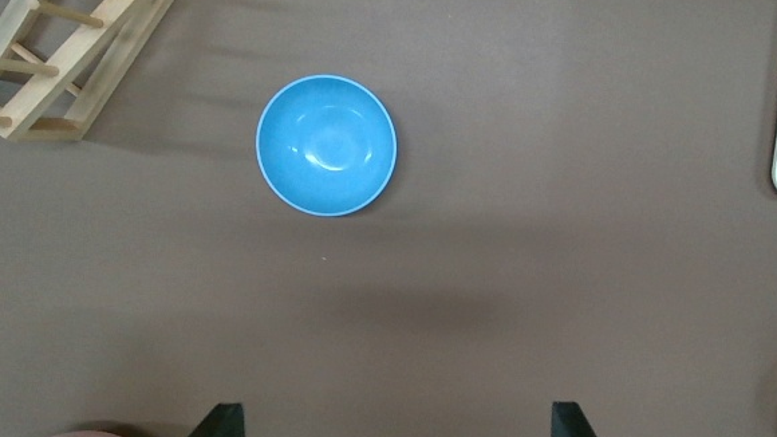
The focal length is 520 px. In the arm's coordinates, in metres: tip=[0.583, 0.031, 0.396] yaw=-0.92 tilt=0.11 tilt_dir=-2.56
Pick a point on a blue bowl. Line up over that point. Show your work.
Blue bowl: at (326, 136)
Where the gripper would land: (426, 199)
Gap right in the picture ≈ -0.101 m
Gap up in the picture ≈ 0.071 m
Picture right, in the arm's axes = (cos(yaw), sin(yaw)) = (cos(-0.92), sin(-0.92)) = (0.606, -0.796)
Picture up, in the arm's axes = (-sin(yaw), cos(yaw)) = (0.796, 0.606)
Move = gap right × picture right + gap up × picture up = -0.101 × (0.606, -0.796) + 0.071 × (0.796, 0.606) = (-0.005, 0.123) m
New position = tip + move = (0.583, 0.031) + (-0.005, 0.123) = (0.578, 0.154) m
Distance to move = √((-0.005)² + 0.123²) = 0.123 m
Already lined up (within 0.02 m)? 0.123 ≥ 0.02, so no
